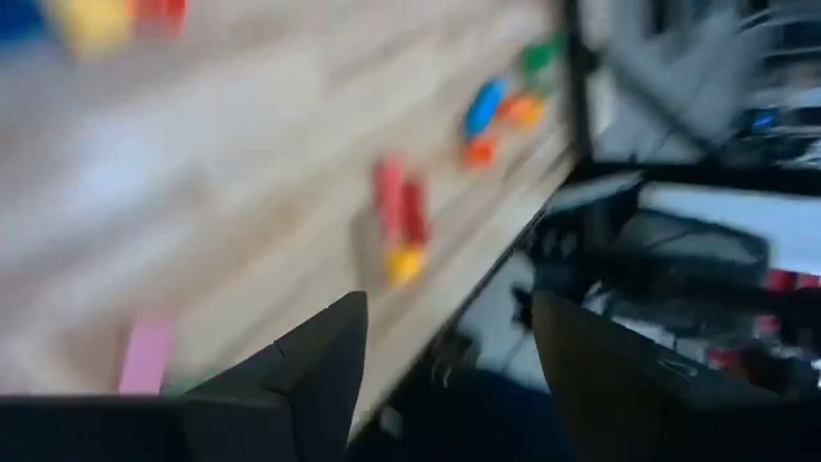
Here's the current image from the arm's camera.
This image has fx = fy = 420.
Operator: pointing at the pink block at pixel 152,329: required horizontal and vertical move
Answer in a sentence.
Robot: Centering the claw on the pink block at pixel 152,329 means moving it 189 mm left and 101 mm down.
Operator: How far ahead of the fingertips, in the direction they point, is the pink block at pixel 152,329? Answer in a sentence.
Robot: Looking down the gripper's axis, the fingertips are behind the pink block at pixel 152,329 by 145 mm.
